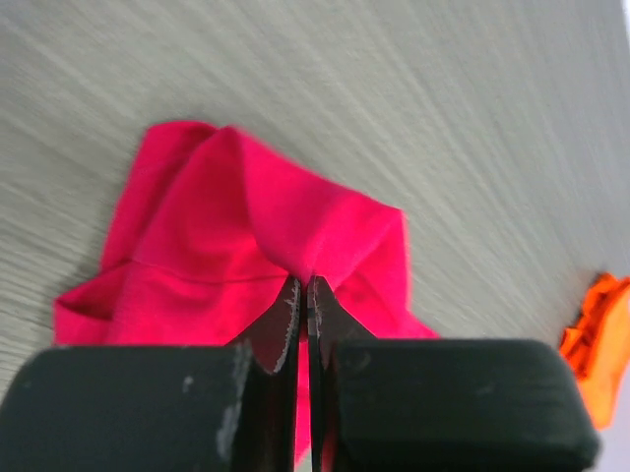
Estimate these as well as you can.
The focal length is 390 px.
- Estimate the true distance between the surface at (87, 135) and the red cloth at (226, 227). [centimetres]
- 7.8 cm
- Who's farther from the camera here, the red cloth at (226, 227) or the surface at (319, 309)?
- The red cloth at (226, 227)
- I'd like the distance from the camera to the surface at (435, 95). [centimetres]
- 29.7 cm
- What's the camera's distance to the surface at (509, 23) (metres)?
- 0.332 m
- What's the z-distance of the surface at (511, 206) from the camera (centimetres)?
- 39.7 cm
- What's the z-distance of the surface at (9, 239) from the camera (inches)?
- 6.3 in
